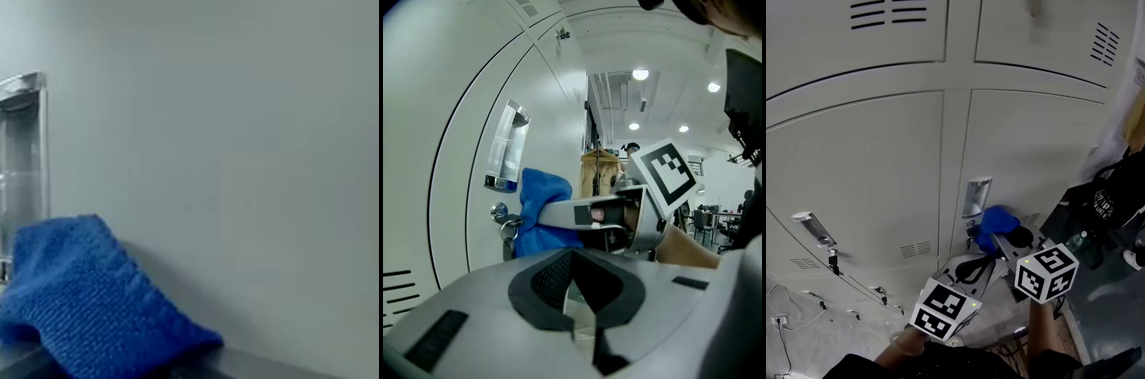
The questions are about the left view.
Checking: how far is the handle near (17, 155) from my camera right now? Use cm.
11.7 cm.
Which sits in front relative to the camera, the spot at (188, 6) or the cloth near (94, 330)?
The cloth near (94, 330).
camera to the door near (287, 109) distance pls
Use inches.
4.2 in.
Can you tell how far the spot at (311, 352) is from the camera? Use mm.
99 mm.
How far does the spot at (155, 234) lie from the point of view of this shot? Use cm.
10.8 cm.
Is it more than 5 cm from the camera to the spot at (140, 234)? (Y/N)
Y.
